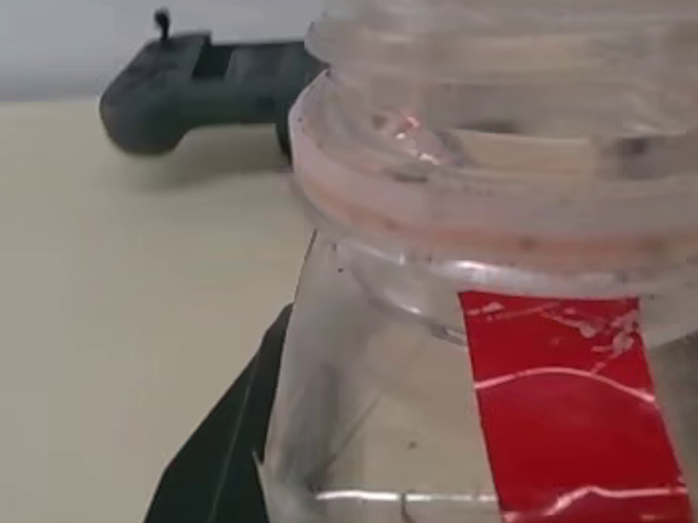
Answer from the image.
Compute the depth of pixel (x=209, y=72) in camera coordinates. -> 40.6 cm
which is nearer, pixel (x=269, y=54) or pixel (x=599, y=339) -> Pixel (x=599, y=339)
Out of pixel (x=535, y=376) and pixel (x=120, y=116), which one is the farther away? -> Pixel (x=120, y=116)
